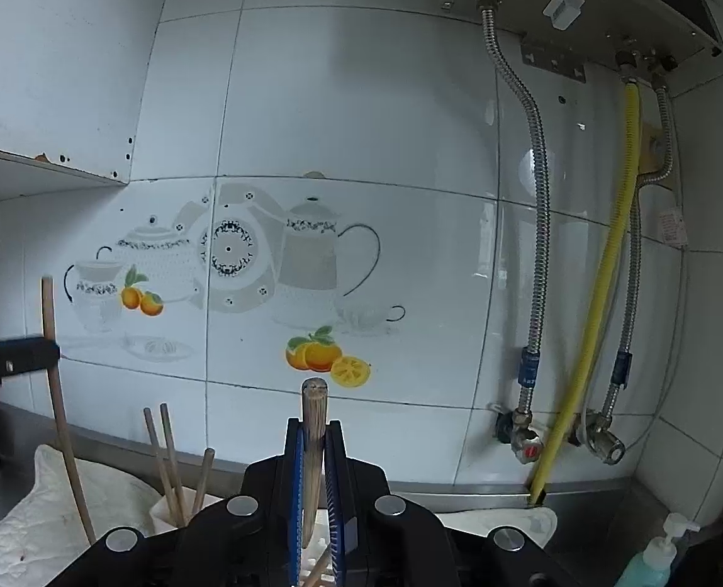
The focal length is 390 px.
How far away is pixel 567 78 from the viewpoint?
41.6cm

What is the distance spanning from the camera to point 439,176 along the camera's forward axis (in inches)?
16.78

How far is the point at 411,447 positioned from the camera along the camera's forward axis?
0.45 m

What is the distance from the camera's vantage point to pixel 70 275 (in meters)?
0.42

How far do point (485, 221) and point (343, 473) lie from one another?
1.295 feet

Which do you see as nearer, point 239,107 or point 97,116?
point 97,116

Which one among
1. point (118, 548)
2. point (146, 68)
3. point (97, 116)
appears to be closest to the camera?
point (118, 548)

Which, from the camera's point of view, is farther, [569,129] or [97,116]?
[569,129]

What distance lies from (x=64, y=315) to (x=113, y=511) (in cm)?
29.6

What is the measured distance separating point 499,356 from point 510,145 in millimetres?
255

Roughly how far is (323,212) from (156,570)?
40.1 cm

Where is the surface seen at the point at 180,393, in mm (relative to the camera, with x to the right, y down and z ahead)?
(-229, 125, 442)

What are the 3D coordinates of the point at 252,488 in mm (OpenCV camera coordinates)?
(-25, 47, 82)

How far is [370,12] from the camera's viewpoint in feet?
1.33

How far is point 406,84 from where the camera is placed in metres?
0.42

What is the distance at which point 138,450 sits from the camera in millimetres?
426

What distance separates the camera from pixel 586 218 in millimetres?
432

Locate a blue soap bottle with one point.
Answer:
(650, 574)
